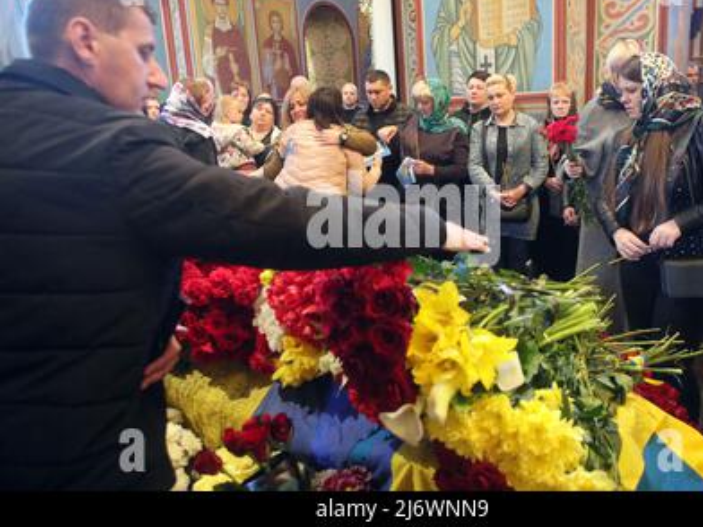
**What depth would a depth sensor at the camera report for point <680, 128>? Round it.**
2.6 m

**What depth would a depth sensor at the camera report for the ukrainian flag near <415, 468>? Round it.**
1.7 m

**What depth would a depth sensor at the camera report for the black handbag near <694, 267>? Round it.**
2.6 m

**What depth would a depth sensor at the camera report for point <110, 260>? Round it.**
1.4 m

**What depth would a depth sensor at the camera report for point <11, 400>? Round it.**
1.4 m

